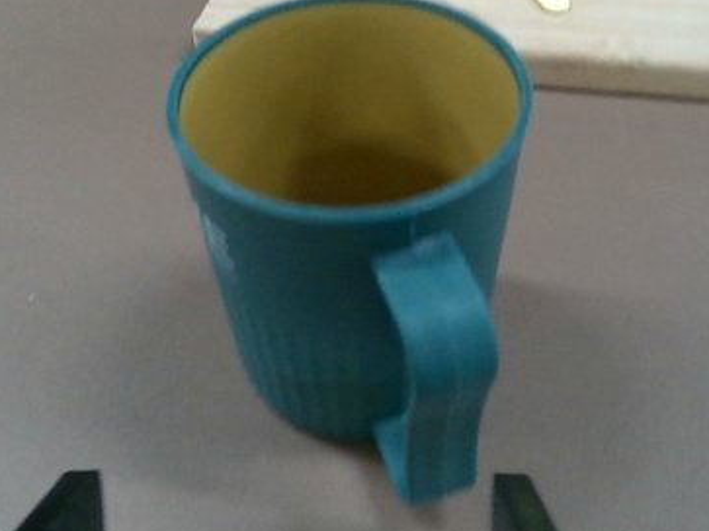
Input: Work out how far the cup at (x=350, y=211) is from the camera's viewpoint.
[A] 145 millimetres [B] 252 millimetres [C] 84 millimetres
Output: [A] 145 millimetres
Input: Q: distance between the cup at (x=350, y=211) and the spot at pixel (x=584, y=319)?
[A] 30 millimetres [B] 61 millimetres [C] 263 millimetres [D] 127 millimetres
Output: [D] 127 millimetres
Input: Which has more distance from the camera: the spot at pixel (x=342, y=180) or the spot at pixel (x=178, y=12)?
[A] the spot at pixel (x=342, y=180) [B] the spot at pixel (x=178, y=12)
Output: [B] the spot at pixel (x=178, y=12)
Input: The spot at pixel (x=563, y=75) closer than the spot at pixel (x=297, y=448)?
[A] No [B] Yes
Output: [A] No
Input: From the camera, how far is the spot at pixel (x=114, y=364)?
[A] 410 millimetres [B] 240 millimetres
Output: [B] 240 millimetres
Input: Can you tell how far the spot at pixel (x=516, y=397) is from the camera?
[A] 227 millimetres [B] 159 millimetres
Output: [A] 227 millimetres
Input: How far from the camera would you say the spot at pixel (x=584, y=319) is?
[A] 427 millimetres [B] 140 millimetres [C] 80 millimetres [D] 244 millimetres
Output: [D] 244 millimetres
